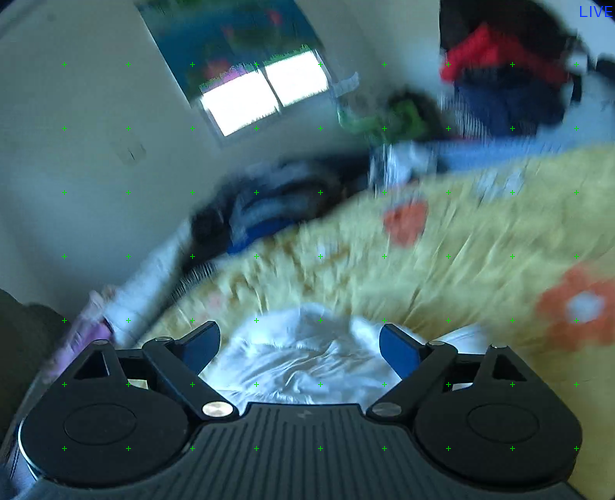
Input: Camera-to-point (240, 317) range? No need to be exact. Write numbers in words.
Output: Eighteen inches.
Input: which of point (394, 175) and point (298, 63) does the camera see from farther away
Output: Point (298, 63).
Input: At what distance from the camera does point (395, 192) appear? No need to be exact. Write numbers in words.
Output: Twenty-three inches.
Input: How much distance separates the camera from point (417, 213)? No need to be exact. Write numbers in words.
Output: Eighteen inches.
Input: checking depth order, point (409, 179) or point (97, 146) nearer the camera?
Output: Point (409, 179).
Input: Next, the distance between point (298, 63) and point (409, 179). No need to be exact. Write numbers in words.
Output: Seventy-eight inches.
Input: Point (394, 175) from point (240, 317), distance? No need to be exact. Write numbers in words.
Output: Nineteen inches.
